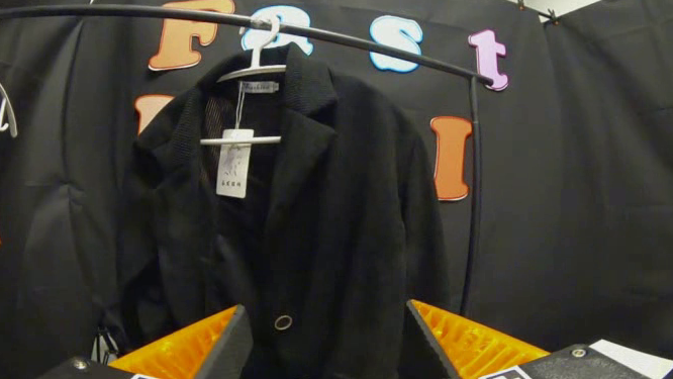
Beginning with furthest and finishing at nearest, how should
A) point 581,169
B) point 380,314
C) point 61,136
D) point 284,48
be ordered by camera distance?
point 581,169 > point 61,136 > point 284,48 > point 380,314

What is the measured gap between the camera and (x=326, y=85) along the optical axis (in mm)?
331

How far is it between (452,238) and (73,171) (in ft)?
4.29

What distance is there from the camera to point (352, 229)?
31.8 cm

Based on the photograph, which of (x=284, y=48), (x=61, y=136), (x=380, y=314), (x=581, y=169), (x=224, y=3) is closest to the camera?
(x=380, y=314)

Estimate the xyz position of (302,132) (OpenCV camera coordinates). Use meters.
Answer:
(-0.033, -0.062, 0.309)

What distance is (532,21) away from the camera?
115.6 cm

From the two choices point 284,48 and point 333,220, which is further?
point 284,48

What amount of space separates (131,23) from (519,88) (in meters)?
1.53

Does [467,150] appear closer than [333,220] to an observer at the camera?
No

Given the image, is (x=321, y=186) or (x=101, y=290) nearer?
(x=321, y=186)

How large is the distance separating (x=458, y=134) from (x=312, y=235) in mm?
918

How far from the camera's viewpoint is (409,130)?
1.042 feet

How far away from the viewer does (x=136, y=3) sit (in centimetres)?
84.1

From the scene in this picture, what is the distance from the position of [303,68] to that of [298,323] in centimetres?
33.5

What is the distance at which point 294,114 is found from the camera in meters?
0.32

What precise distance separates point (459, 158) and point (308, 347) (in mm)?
938

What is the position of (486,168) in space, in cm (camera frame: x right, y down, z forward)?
(55.3, -7.6, 109.8)

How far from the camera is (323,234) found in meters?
0.32

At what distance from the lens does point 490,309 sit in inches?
44.28

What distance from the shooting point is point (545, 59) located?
45.69 inches

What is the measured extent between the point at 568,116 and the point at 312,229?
1.43 m

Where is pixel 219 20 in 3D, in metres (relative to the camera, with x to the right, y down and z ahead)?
(-0.158, -0.257, 0.363)
